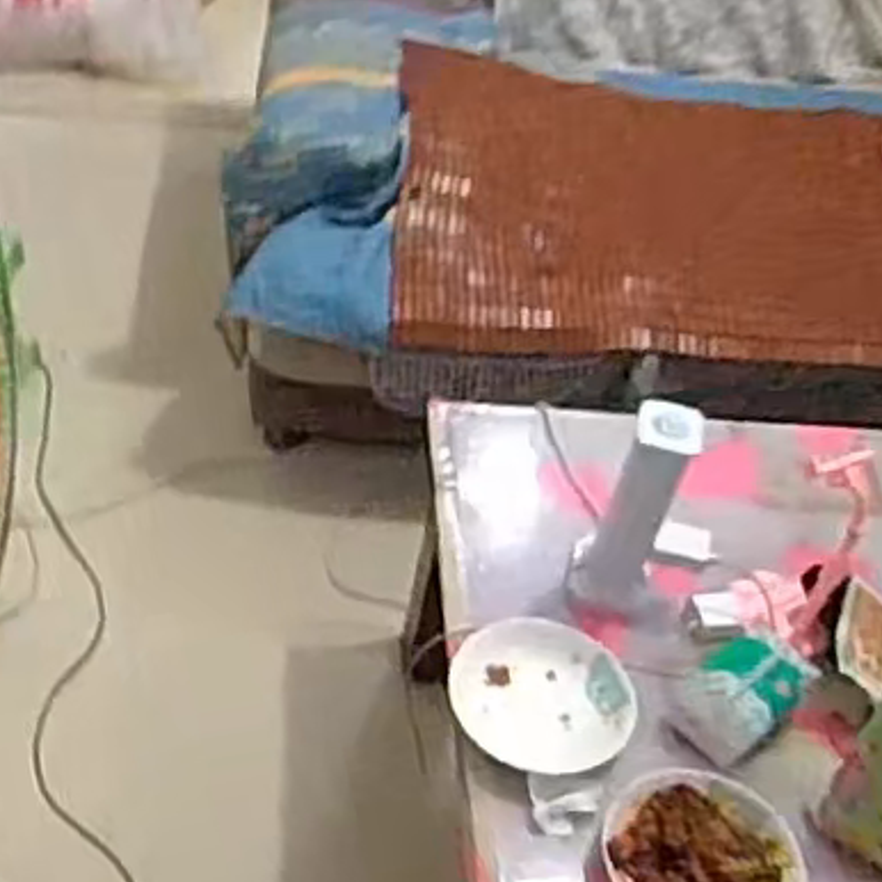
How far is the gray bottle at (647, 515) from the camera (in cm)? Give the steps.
Endpoints: (679, 404), (604, 605)
Physical size ~ 24.2 cm
Size in pixels = sqrt((679 - 604)**2 + (605 - 404)**2) = 215 px
Focal length ~ 1320 px
Depth = focal length * physical size / size in pixels = 1320 * 24.2 / 215 = 148.6 cm
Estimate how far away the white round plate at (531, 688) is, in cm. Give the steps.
Endpoints: (447, 695), (638, 696)
Physical size ~ 21.5 cm
Size in pixels = sqrt((638 - 447)**2 + (696 - 695)**2) = 191 px
Depth = focal length * physical size / size in pixels = 1320 * 21.5 / 191 = 148.6 cm
